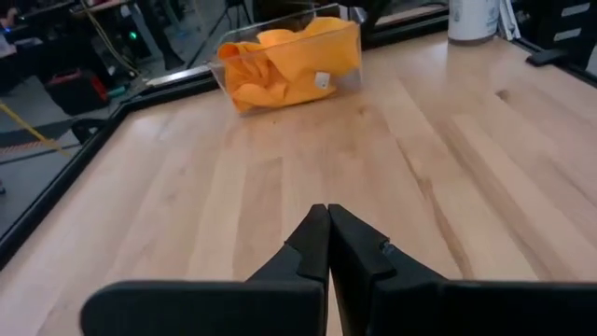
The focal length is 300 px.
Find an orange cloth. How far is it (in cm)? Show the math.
Position in the image: (272, 66)
Opposite edges: (225, 82), (359, 47)
Size in the image = √((359 − 225)² + (82 − 47)²) = 138 px
Real size ≈ 20.8 cm
Depth = focal length × real size ÷ size in the image = 300 × 20.8 ÷ 138 = 45.2 cm
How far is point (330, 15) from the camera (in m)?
0.520
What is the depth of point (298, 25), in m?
0.534
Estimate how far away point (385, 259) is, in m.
0.066
